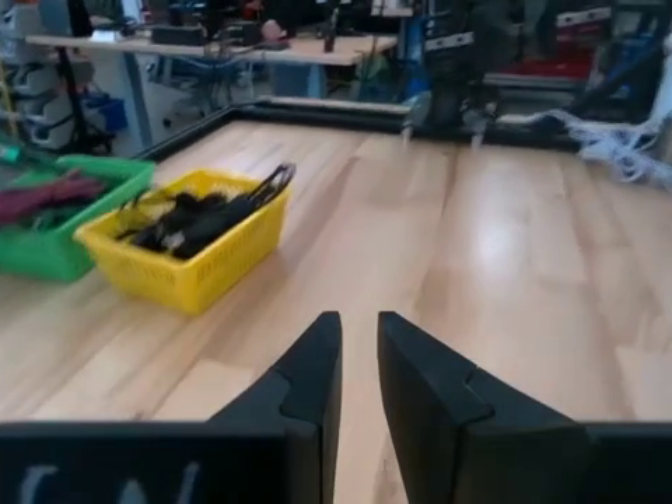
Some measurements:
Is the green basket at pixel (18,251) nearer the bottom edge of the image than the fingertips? No
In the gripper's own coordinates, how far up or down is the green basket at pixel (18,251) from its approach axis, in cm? 6.7 cm down
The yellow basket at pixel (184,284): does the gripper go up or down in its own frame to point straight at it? Down
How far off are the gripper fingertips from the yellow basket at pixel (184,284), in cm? 23.6 cm
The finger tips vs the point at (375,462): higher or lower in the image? Higher
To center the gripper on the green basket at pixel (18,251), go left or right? Left
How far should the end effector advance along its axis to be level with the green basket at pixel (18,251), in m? 0.251 m
